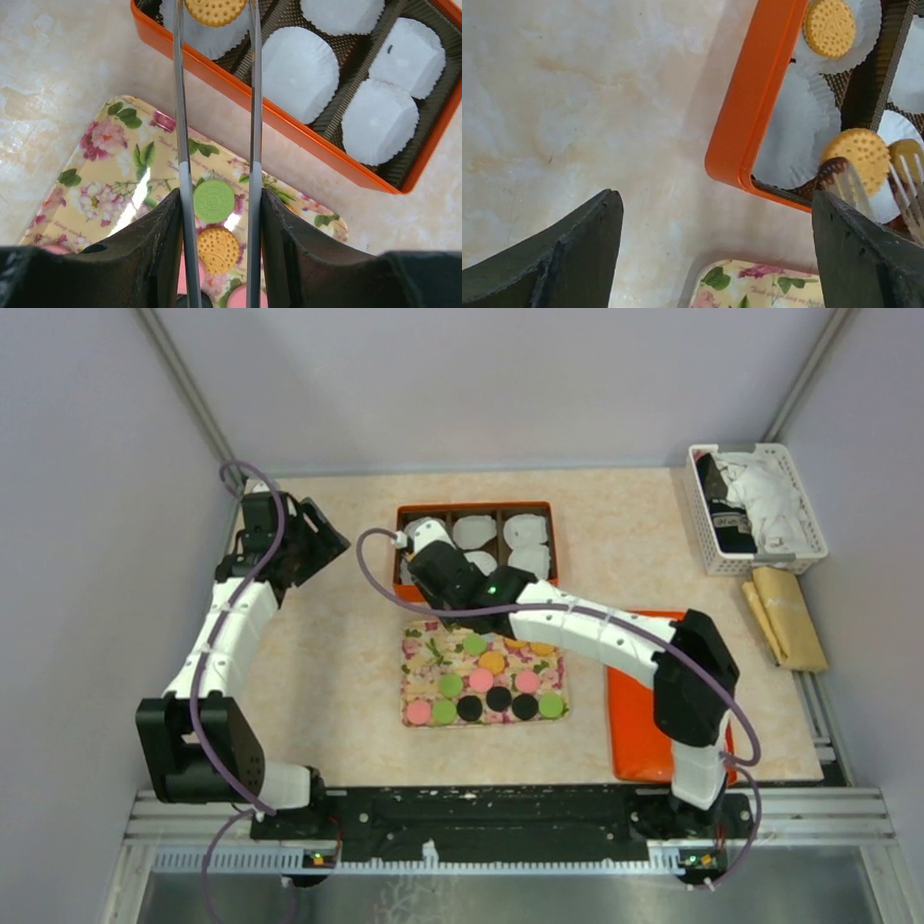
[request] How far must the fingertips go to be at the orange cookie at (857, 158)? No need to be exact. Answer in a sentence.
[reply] The orange cookie at (857, 158) is 213 millimetres away.
